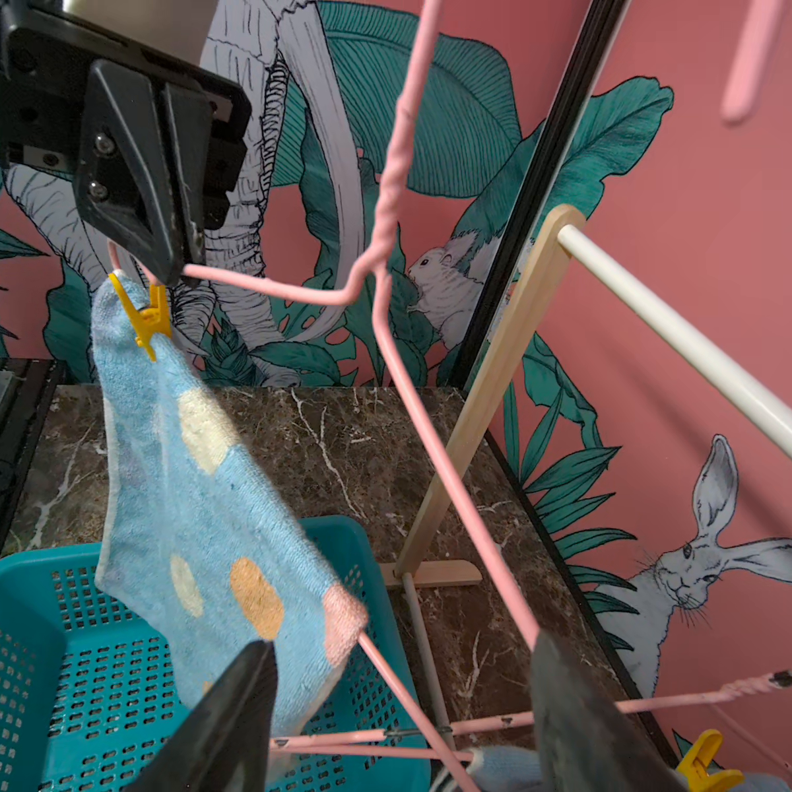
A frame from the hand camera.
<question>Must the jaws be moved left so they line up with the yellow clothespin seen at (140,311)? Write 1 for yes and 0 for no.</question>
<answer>1</answer>
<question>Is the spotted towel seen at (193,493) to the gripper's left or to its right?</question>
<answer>left</answer>
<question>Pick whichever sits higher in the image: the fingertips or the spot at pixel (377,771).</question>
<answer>the fingertips</answer>
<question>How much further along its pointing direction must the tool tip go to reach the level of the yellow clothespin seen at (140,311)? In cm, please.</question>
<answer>17.4 centimetres</answer>
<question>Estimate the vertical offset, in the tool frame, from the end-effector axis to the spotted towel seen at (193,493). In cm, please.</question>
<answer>down: 5.7 centimetres</answer>
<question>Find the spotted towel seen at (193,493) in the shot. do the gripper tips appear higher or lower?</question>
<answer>lower</answer>
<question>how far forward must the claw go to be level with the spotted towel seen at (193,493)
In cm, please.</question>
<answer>13.0 centimetres</answer>
